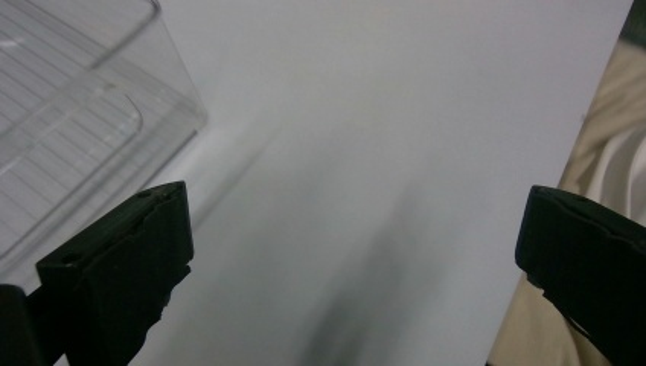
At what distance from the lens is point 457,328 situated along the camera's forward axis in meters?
0.162

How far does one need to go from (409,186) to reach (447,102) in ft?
0.219

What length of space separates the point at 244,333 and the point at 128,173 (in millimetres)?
110

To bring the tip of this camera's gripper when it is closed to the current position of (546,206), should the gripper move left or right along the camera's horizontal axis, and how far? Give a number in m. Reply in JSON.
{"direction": "right", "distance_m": 0.043}

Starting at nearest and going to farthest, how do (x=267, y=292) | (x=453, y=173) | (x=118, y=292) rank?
(x=118, y=292)
(x=267, y=292)
(x=453, y=173)

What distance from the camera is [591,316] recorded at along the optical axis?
0.068 meters

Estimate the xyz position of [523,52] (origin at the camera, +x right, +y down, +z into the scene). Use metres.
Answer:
(0.142, -0.093, 0.233)

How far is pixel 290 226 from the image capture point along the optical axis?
0.178m

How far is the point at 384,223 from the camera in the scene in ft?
0.594

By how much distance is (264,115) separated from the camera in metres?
0.205

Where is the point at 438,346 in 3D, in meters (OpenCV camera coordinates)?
(0.055, 0.079, 0.158)

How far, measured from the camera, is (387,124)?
8.10 inches

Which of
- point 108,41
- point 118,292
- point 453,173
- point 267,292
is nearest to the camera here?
point 118,292

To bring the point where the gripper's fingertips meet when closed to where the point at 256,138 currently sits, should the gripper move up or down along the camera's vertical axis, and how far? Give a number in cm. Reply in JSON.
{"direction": "up", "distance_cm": 3.5}

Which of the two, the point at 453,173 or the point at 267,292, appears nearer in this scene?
the point at 267,292

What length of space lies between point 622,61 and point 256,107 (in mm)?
333

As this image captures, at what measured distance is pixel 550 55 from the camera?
23.3cm

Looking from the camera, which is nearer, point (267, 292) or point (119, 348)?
point (119, 348)

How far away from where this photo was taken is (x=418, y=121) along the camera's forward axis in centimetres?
20.7

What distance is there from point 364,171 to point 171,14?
7.14 inches

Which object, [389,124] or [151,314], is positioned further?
[389,124]

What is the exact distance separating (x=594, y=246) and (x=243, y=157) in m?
0.165

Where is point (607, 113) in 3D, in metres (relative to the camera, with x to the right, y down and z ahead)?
(0.240, -0.059, 0.277)

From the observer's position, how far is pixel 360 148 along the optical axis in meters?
0.198

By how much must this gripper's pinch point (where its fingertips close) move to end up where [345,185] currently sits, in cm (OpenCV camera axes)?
(0.3, -0.6, 7.5)

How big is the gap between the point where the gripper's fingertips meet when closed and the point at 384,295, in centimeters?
7.5

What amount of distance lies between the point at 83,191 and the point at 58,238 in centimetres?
2.7
